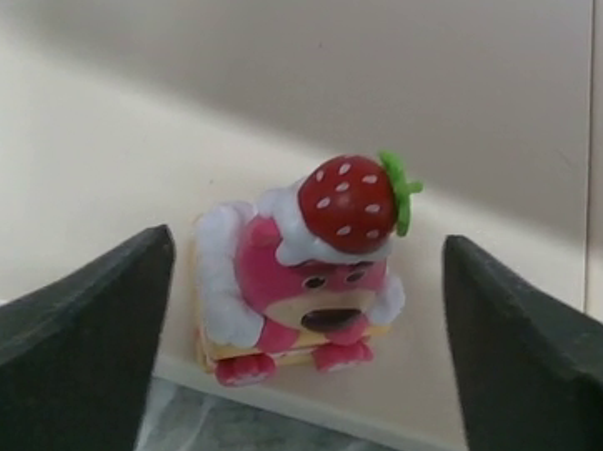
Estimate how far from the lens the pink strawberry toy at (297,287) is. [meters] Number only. 0.152
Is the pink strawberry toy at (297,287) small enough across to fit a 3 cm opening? No.
